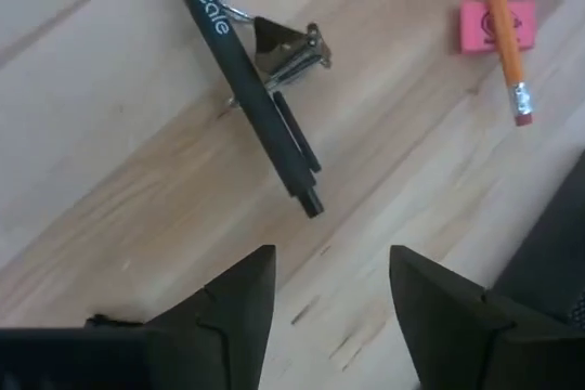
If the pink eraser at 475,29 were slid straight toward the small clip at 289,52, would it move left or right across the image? left
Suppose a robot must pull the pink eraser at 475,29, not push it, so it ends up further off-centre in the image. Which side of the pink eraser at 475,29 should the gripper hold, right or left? right
